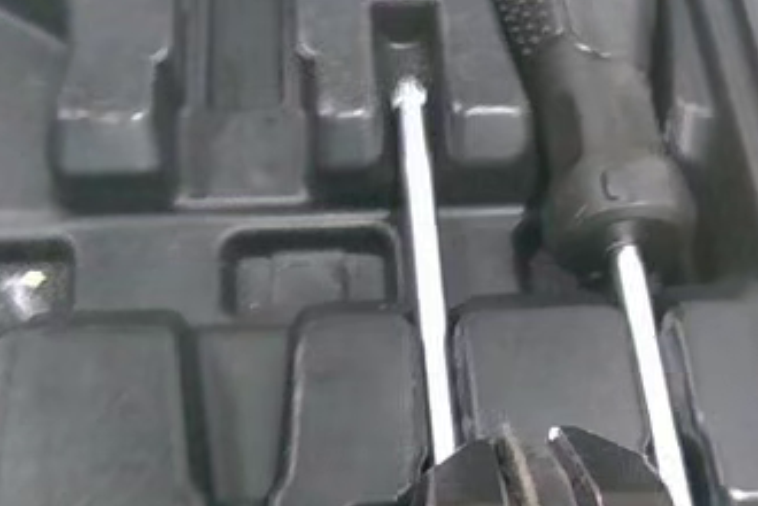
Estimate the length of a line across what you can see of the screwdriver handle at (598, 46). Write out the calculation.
Real size: about 1.8 cm
Opposite edges: (516, 59), (650, 38)
Apparent size = sqrt((650 - 516)^2 + (59 - 38)^2) = 136 px
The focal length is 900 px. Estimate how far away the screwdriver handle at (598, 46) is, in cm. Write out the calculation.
Depth = focal length * real size / apparent size = 900 * 1.8 / 136 = 11.9 cm
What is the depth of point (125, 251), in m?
0.119
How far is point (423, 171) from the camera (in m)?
0.123
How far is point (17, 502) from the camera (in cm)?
9.5
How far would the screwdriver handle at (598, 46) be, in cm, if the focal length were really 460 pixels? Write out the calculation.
Depth = focal length * real size / apparent size = 460 * 1.8 / 136 = 6.1 cm
